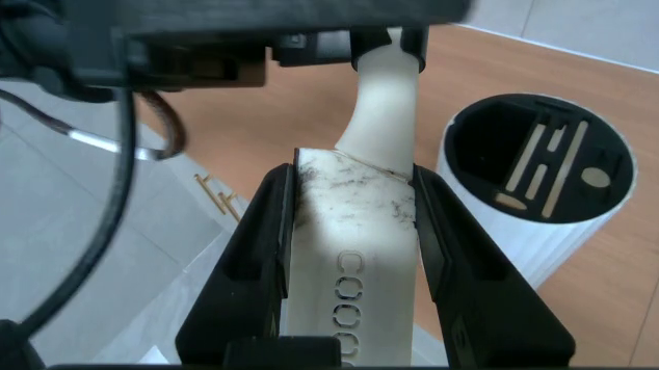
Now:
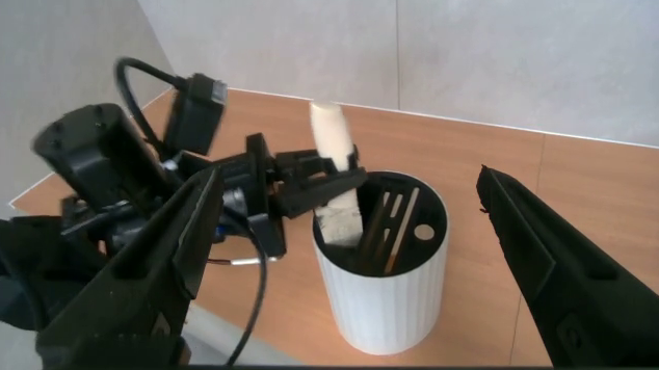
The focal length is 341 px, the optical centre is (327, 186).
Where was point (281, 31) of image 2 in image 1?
out of view
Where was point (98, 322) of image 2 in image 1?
on the gripper
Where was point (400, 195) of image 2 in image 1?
[562, 128]
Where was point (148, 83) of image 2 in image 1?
out of view
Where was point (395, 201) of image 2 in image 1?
[554, 132]
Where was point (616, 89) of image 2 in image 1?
out of view
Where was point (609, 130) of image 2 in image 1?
out of view
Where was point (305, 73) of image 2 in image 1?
out of view
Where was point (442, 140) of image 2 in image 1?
[569, 82]
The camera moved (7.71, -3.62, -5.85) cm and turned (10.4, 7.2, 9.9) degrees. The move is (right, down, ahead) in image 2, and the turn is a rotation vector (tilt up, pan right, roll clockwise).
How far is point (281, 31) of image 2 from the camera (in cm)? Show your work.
In image 1: out of view, so can't triangulate
Depth ≈ 84.2 cm
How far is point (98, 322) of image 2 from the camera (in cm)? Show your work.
In image 1: it moves with the camera, so can't triangulate
Depth ≈ 6.4 cm
